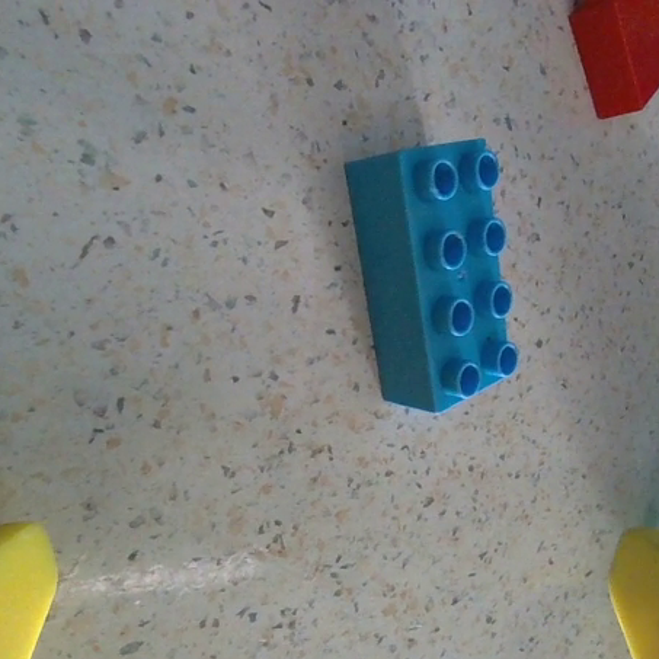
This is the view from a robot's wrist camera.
the 3d offset from hand to the blue lego located at x=432, y=278 in hand frame
Measure in m.
Answer: About 0.024 m right, 0.027 m up and 0.060 m forward.
